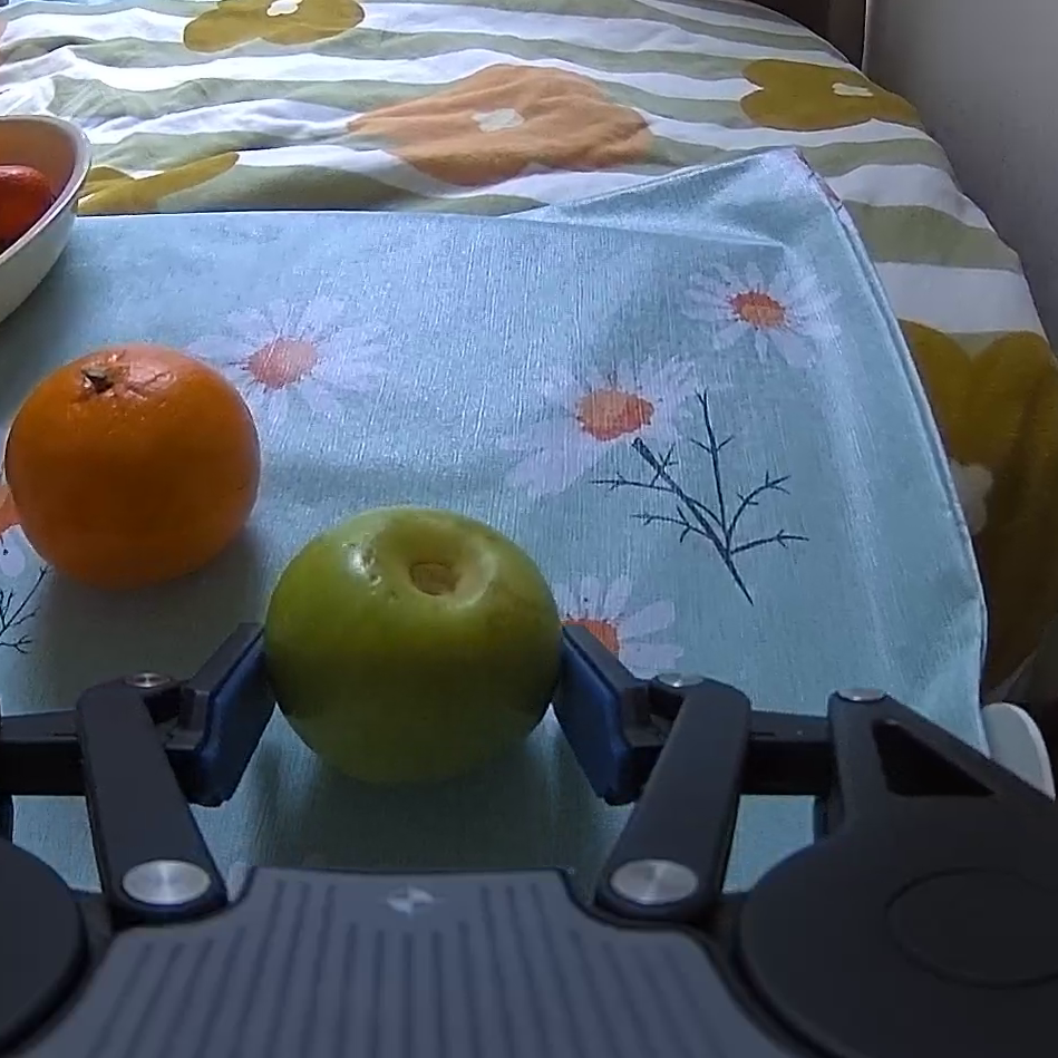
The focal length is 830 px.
**Question:** How much is the width of the green apple seen at <413, 642>?
**Answer:** The true width of the green apple seen at <413, 642> is 47 mm.

**Question:** Farther one, the large orange seen at <133, 464> or the green apple seen at <413, 642>?
**Answer:** Ranking the large orange seen at <133, 464> and the green apple seen at <413, 642> by depth, the farther comes out as the large orange.

